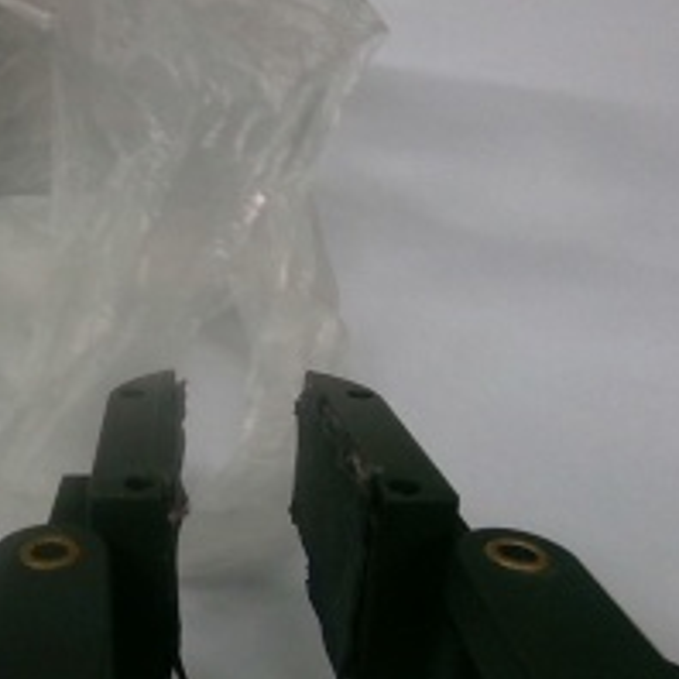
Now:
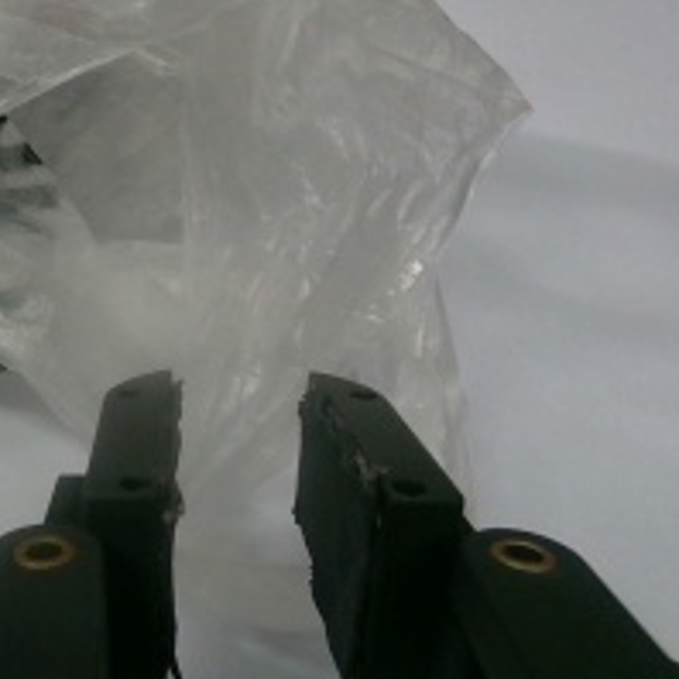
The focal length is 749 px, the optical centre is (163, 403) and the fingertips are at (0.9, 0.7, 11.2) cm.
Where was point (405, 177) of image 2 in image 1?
[241, 105]
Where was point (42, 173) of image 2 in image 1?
out of view
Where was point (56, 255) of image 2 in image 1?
out of view
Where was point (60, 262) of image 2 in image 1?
out of view
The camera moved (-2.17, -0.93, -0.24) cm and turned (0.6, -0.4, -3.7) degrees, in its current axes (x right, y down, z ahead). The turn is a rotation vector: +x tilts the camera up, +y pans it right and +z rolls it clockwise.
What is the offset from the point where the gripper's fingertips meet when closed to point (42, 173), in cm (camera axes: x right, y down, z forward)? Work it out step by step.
Match in image 1: out of view, so can't triangulate
Estimated depth ≈ 17.1 cm
Right of the camera = (x - centre x) * depth / focal length = (42 - 163) * 17.1 / 749 = -2.8 cm
Down from the camera = (y - centre y) * depth / focal length = (173 - 403) * 17.1 / 749 = -5.3 cm
From the fingertips = (right, down, depth) - fingertips = (-2.8, -5.3, 17.1) - (0.9, 0.7, 11.2) = (-3.7, -6.0, 5.9) cm
Between the fingers? no
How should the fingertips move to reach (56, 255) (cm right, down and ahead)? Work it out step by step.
Match in image 1: out of view, so can't triangulate
Estimated depth ≈ 15.9 cm
Right of the camera = (x - centre x) * depth / focal length = (56 - 163) * 15.9 / 749 = -2.3 cm
Down from the camera = (y - centre y) * depth / focal length = (255 - 403) * 15.9 / 749 = -3.1 cm
From the fingertips = (right, down, depth) - fingertips = (-2.3, -3.1, 15.9) - (0.9, 0.7, 11.2) = (-3.2, -3.8, 4.7) cm
Between the fingers? no
